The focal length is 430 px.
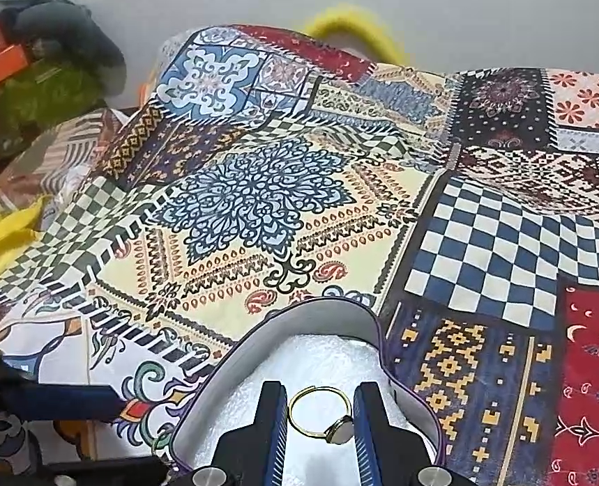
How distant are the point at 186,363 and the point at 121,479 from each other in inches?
3.20

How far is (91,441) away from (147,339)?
0.06 meters

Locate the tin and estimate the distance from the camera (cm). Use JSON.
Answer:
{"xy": [215, 409], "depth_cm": 16.7}

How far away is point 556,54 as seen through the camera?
103.8 centimetres

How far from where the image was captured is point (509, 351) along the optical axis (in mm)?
180

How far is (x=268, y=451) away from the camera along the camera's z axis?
84 millimetres

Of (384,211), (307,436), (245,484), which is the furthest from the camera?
(384,211)

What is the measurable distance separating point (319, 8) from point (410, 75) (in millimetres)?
744

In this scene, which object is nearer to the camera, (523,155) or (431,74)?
(523,155)

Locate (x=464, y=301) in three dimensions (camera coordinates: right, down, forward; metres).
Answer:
(0.086, 0.029, 0.211)

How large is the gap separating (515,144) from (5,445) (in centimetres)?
57.1

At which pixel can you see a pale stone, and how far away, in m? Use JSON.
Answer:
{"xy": [321, 416], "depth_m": 0.158}

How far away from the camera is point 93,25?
138.1 centimetres

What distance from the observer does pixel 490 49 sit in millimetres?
1115

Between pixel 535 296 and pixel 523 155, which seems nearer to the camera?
pixel 535 296

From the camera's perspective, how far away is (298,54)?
590 mm

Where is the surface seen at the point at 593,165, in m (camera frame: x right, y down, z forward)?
(0.342, -0.102, 0.417)

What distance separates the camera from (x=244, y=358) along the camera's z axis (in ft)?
0.60

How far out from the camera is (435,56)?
1.20 m
